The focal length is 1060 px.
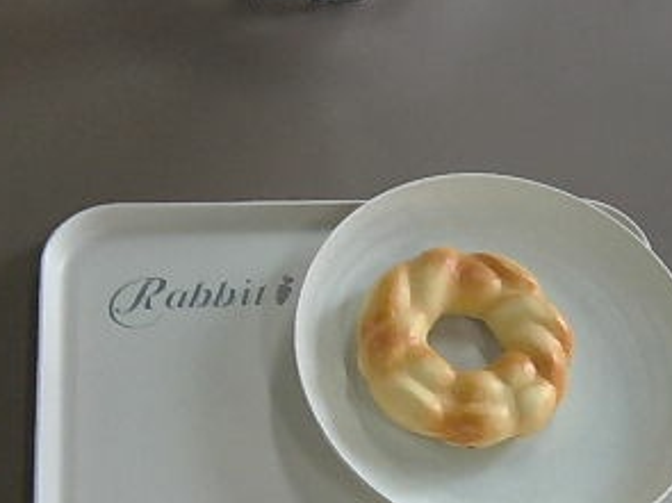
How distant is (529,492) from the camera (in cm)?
47.3

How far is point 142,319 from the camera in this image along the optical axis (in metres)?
0.51

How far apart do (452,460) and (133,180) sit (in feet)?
0.71

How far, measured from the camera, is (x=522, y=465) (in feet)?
1.57

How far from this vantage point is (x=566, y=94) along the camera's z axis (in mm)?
625

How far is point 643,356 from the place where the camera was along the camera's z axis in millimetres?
514

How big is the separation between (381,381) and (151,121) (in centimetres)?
20.0

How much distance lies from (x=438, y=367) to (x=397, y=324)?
0.092 ft

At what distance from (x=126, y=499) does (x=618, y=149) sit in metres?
0.34

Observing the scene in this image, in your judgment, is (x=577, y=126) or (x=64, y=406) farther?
(x=577, y=126)

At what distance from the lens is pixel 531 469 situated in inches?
18.87

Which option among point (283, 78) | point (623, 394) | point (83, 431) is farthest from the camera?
point (283, 78)

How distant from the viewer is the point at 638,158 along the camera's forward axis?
0.60 m

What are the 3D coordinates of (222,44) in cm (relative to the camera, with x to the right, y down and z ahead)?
(-6.3, -11.6, 61.5)

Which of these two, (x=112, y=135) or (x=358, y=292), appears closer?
(x=358, y=292)

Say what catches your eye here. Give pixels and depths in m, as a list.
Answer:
- cream tray (176, 483): 0.464 m

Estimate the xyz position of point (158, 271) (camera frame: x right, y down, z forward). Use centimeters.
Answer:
(-8.5, 1.0, 52.4)

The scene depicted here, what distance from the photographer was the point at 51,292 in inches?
19.93
